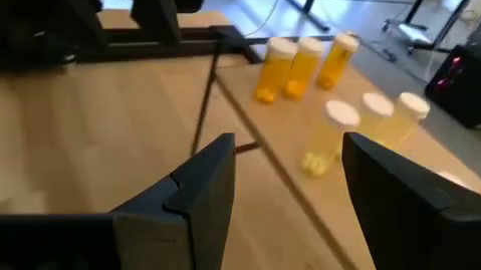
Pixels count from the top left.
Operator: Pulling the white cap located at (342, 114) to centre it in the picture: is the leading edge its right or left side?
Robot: left
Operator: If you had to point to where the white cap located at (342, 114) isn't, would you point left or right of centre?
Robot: left
